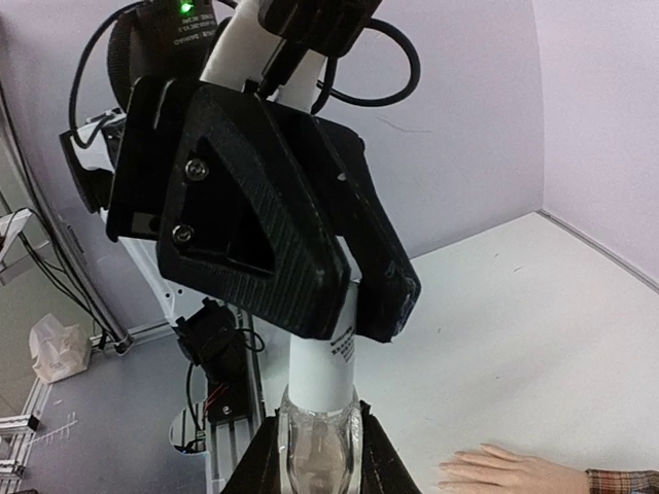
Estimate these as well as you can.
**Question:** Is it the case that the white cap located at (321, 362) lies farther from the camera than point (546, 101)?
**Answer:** nope

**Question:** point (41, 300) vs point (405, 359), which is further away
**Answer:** Point (41, 300) is further.

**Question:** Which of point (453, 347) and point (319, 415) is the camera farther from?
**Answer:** It would be point (453, 347).

